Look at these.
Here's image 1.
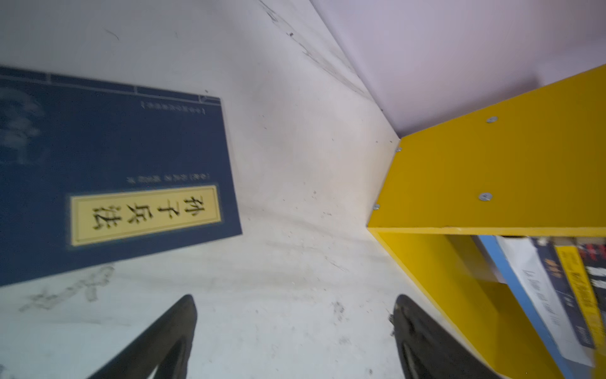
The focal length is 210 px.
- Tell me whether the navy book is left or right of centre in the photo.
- Left
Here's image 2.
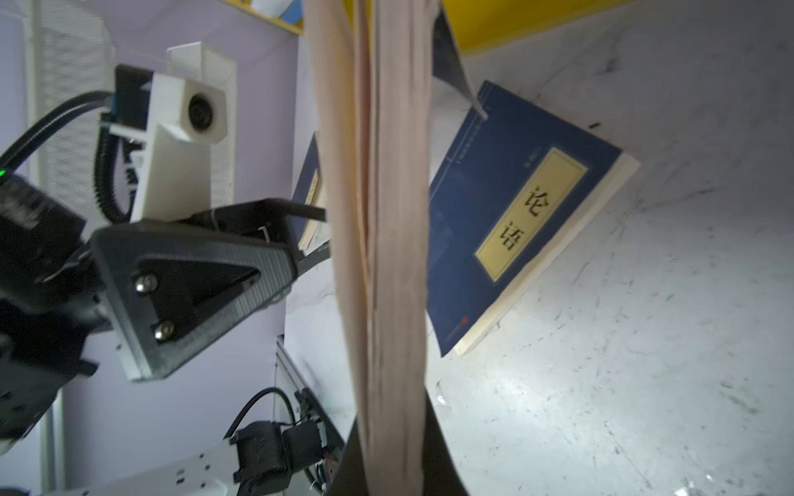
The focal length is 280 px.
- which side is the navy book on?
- Right
